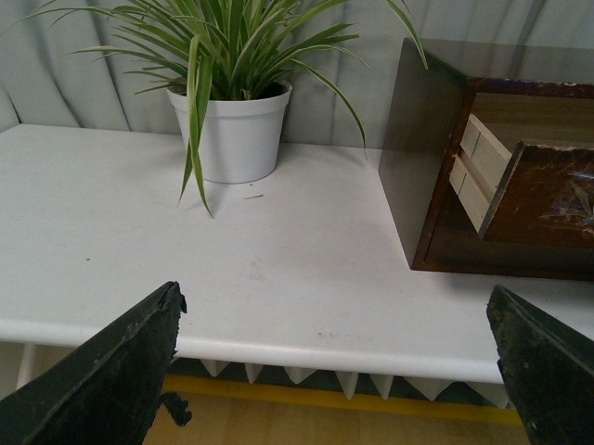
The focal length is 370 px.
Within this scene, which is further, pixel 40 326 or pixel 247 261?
pixel 247 261

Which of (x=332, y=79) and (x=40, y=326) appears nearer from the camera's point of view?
(x=40, y=326)

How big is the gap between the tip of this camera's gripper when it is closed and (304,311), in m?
0.266

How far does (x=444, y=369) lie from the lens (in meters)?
0.316

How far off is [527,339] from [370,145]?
648 millimetres

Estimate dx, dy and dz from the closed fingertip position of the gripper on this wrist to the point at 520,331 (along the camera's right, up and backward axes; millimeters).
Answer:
(41, -6, 17)

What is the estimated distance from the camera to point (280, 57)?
0.522 m

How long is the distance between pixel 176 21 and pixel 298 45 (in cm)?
16.2

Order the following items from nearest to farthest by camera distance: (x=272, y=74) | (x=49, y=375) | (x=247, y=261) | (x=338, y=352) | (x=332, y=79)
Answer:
(x=49, y=375) → (x=338, y=352) → (x=247, y=261) → (x=272, y=74) → (x=332, y=79)

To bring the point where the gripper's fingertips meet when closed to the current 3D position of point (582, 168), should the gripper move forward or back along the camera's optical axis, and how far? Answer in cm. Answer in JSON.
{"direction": "forward", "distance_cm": 12.6}

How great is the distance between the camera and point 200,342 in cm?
32.5

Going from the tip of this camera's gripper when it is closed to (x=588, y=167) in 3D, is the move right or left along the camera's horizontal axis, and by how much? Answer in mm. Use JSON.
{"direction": "right", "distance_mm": 170}

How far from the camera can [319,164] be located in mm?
641

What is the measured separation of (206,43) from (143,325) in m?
0.468

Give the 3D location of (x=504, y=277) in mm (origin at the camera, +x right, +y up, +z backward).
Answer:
(231, -56, -410)

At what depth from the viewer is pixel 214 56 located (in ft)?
1.572

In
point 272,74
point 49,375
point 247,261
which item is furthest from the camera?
point 272,74

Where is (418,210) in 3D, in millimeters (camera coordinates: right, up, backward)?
(131, 18, -400)

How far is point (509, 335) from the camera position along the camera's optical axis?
0.293 ft

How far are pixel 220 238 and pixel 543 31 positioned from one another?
0.579 metres

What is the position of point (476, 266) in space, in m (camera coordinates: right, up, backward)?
(0.196, -0.042, -0.403)

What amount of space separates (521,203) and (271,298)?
233 millimetres

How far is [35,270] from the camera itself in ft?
1.268

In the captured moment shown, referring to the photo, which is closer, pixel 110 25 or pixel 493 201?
pixel 493 201

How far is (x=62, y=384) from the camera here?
6.3cm

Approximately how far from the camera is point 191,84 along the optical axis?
0.429 meters

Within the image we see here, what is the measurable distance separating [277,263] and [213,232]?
0.099 metres
